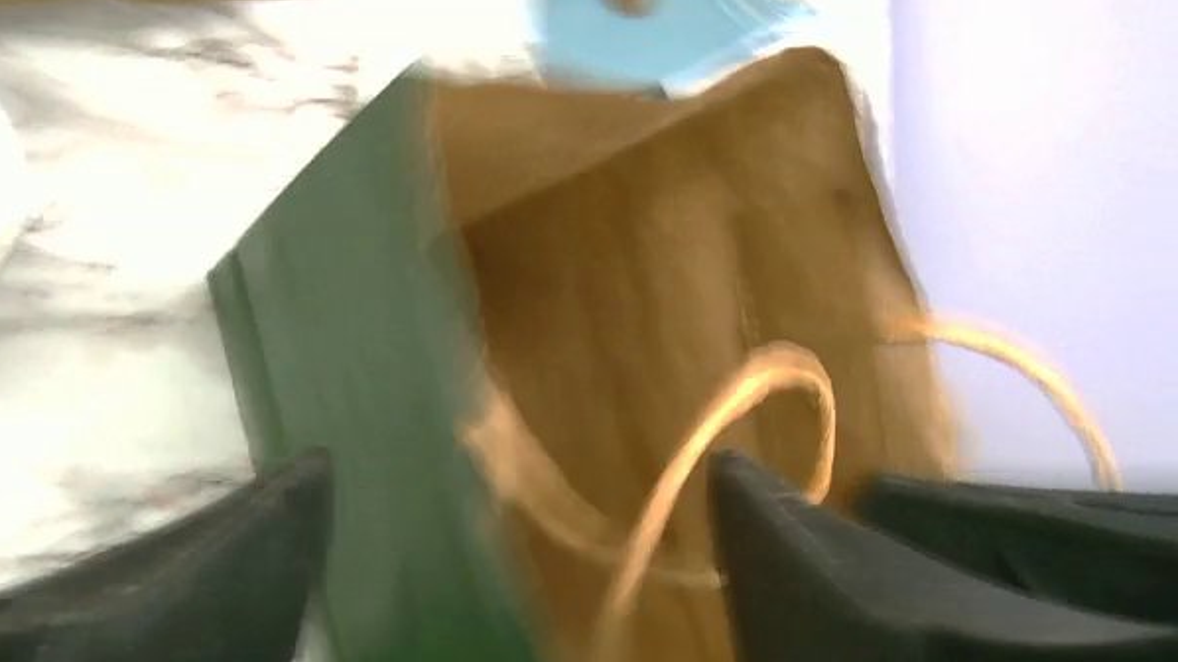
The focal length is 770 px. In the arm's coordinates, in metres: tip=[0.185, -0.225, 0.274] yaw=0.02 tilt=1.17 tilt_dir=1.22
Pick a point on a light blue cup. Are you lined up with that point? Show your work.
Light blue cup: pixel (747, 2)
Spot straight below the gripper: (165, 485)
Offset right in the image ≈ 0.234 m
Offset up in the image ≈ 0.257 m
Image right, in the arm's axes = (cos(yaw), sin(yaw)) = (cos(0.02), sin(0.02)) = (1.000, 0.020)
Image up, in the arm's axes = (-sin(yaw), cos(yaw)) = (-0.020, 1.000)
Move = offset right × image right + offset up × image up = 0.234 × (1.000, 0.020) + 0.257 × (-0.020, 1.000) = (0.229, 0.262) m
Goal = tip + move = (0.185, -0.225) + (0.229, 0.262) = (0.414, 0.037) m
Length of the move = √(0.229² + 0.262²) = 0.348 m
Lined up (within 0.02 m)? 0.348 ≥ 0.02, so no
